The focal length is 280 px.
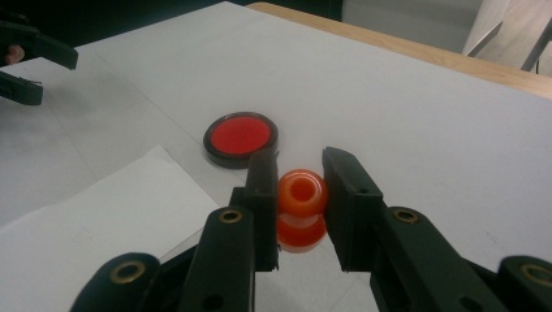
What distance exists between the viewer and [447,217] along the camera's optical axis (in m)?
0.201

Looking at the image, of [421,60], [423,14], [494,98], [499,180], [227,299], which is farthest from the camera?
[423,14]

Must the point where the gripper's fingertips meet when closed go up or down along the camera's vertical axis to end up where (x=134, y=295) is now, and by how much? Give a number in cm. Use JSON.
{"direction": "down", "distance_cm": 1.9}

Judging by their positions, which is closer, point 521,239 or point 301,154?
point 521,239

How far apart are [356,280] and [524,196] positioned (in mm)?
149

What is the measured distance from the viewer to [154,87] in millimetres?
360

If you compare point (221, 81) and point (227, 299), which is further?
point (221, 81)

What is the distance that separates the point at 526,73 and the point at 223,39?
0.434m

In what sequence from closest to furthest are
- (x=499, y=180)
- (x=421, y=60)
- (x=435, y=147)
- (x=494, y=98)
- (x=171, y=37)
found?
(x=499, y=180) < (x=435, y=147) < (x=494, y=98) < (x=421, y=60) < (x=171, y=37)

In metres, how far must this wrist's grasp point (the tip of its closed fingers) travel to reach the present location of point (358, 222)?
0.043

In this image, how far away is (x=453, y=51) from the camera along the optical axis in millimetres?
1399

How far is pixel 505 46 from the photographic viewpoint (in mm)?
1708

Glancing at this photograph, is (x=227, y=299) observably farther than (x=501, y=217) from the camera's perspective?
No

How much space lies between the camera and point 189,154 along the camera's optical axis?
26.7 cm

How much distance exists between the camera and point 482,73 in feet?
1.242

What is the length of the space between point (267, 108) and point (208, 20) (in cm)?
31.7

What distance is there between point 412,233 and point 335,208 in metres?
0.025

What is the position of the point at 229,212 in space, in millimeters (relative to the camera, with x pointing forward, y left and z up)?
(71, 11, -14)

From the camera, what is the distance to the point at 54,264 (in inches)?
7.57

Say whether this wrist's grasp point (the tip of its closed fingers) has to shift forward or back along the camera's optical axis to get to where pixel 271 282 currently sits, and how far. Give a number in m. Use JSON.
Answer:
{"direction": "forward", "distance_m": 0.063}

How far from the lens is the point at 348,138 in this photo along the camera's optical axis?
26.9 centimetres

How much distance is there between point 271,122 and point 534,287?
234 millimetres

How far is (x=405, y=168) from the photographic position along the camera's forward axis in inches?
9.33

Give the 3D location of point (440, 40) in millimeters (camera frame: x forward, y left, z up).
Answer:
(1414, -832, 578)

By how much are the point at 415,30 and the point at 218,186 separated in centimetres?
160.0

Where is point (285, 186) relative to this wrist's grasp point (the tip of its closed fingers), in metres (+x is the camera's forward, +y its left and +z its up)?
(-0.023, 0.006, -0.003)

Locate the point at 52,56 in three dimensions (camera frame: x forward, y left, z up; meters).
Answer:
(0.323, 0.256, 0.114)
